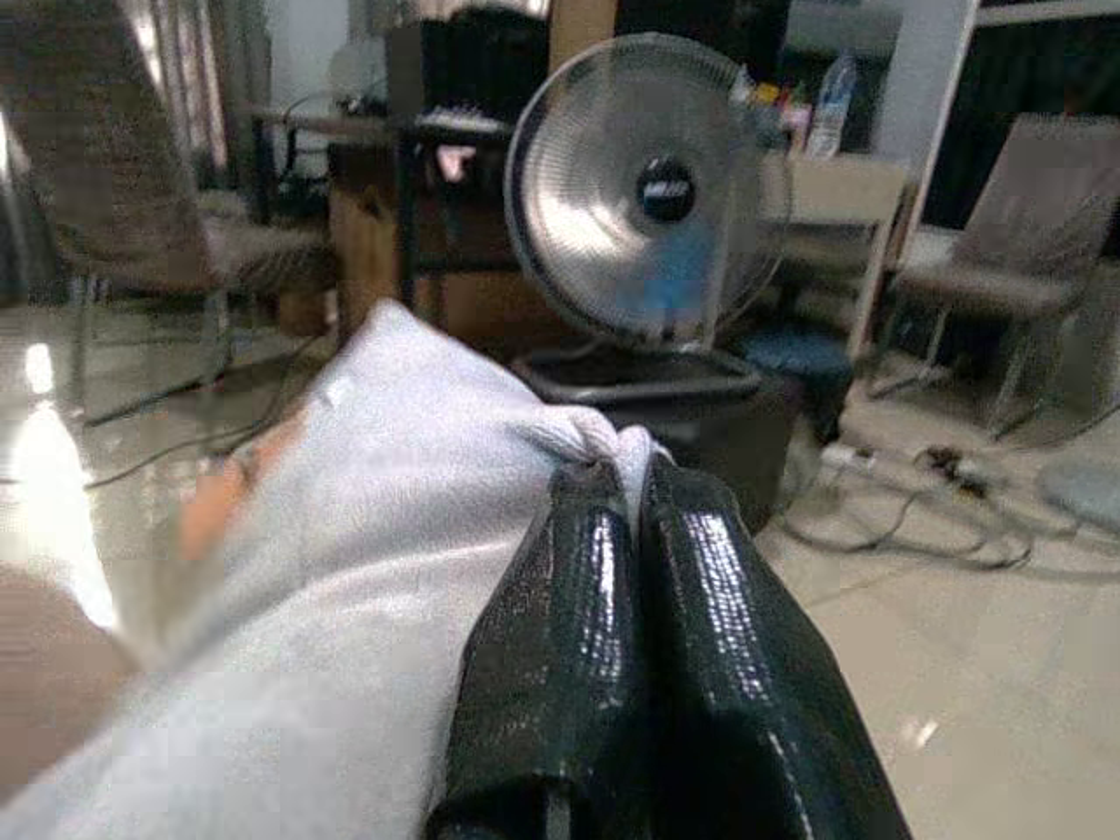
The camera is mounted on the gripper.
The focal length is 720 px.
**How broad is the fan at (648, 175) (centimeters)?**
43.2

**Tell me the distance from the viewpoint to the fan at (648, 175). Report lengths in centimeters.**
100.4

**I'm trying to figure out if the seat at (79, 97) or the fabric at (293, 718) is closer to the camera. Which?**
fabric

